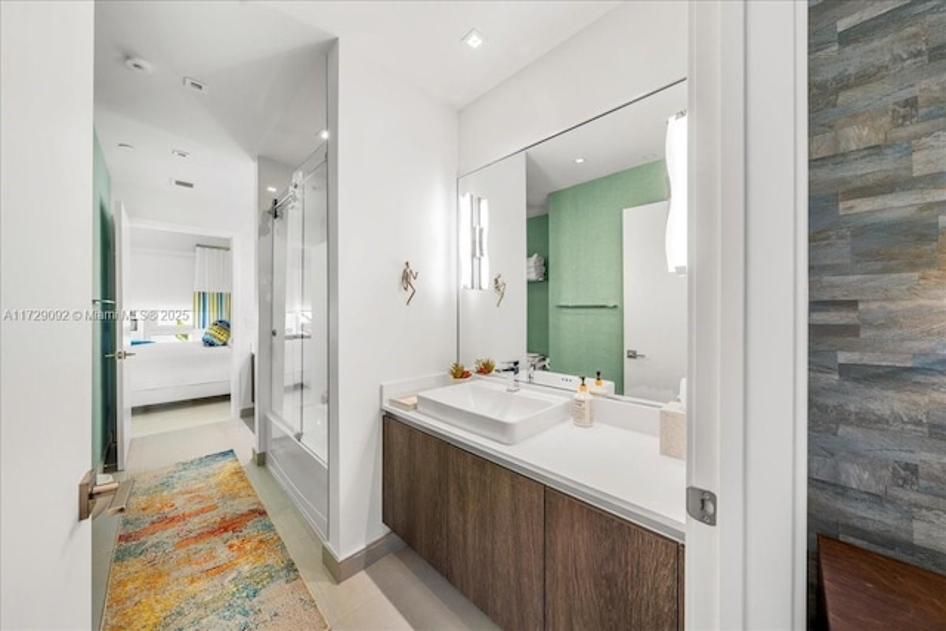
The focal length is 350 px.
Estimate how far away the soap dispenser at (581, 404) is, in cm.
157.7
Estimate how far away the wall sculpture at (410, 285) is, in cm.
201.4
